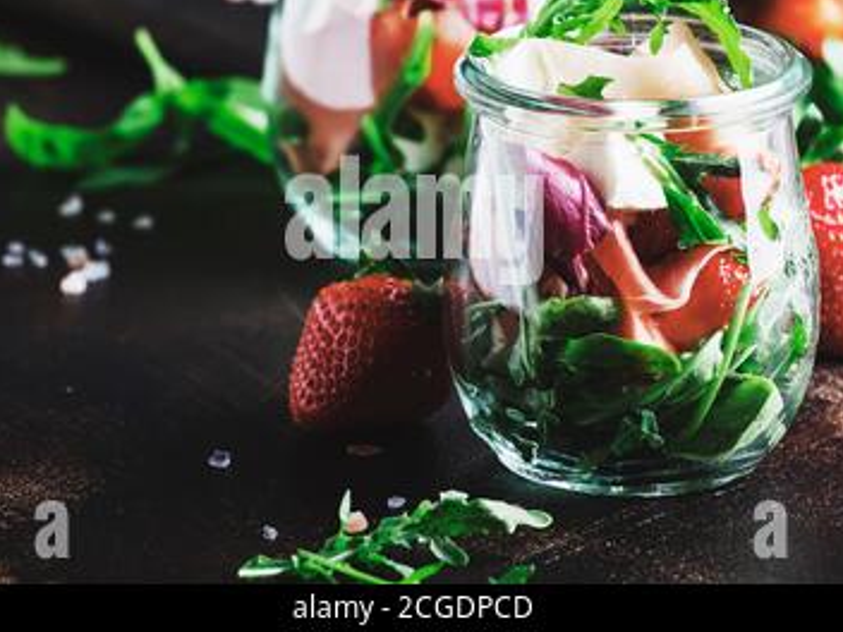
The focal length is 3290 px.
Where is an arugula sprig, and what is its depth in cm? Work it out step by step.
Pixel: (403, 544)
Opposite edges: (240, 575), (552, 518)
Size in pixels = √((552 − 240)² + (575 − 518)²) = 317 px
Physical size ≈ 6.5 cm
Depth = focal length × physical size ÷ size in pixels = 3290 × 6.5 ÷ 317 = 67.5 cm
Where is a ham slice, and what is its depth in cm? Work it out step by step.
Pixel: (638, 276)
Opposite edges: (590, 254), (693, 281)
Size in pixels = √((693 − 590)² + (281 − 254)²) = 106 px
Physical size ≈ 2.1 cm
Depth = focal length × physical size ÷ size in pixels = 3290 × 2.1 ÷ 106 = 65.2 cm
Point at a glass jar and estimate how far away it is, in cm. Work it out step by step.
Pixel: (628, 286)
Opposite edges: (604, 491), (695, 27)
Size in pixels = √((695 − 604)² + (491 − 27)²) = 473 px
Physical size ≈ 9.7 cm
Depth = focal length × physical size ÷ size in pixels = 3290 × 9.7 ÷ 473 = 67.5 cm
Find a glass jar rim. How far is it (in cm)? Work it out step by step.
Pixel: (652, 111)
Opposite edges: (468, 101), (810, 84)
Size in pixels = √((810 − 468)² + (101 − 84)²) = 342 px
Physical size ≈ 7.0 cm
Depth = focal length × physical size ÷ size in pixels = 3290 × 7.0 ÷ 342 = 67.3 cm
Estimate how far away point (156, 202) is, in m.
0.893
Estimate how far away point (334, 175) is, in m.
0.810
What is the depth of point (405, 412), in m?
0.725
